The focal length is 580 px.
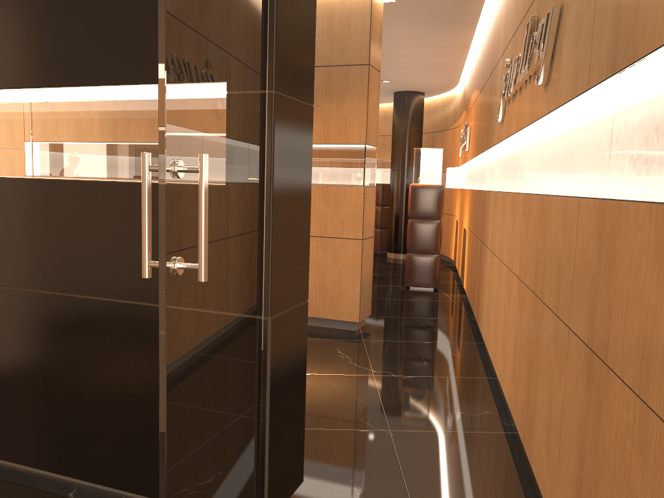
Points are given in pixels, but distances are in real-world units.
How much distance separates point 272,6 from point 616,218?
141cm

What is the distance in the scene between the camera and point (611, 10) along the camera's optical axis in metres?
1.93

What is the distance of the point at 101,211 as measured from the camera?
2.50 meters

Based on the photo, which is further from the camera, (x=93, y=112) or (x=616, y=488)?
(x=93, y=112)

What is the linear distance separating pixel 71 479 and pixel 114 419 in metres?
0.49

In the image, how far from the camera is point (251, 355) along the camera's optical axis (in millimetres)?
2136

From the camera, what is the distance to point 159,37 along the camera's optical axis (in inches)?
52.4

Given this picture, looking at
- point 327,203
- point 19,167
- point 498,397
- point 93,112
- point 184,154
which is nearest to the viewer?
point 184,154

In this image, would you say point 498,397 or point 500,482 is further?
point 498,397

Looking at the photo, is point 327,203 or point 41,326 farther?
point 327,203

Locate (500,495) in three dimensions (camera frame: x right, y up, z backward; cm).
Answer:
(82, -119, -278)

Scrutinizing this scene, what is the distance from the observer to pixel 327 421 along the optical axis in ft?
11.7

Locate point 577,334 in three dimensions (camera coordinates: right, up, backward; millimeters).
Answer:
(914, -318, -2142)

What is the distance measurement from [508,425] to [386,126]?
1038 cm

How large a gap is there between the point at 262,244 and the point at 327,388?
7.21 ft

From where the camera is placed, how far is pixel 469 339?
5.61m

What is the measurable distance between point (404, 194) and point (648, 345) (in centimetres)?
1008

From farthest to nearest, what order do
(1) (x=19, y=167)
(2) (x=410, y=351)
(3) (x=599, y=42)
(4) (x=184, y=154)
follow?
(2) (x=410, y=351) > (1) (x=19, y=167) > (3) (x=599, y=42) > (4) (x=184, y=154)

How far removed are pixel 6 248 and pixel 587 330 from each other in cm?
255

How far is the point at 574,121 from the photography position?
2355mm

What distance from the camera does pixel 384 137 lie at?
1327 centimetres

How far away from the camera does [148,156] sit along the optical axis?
1.43 m

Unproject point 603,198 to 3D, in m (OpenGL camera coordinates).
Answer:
(0.91, 0.17, -1.93)
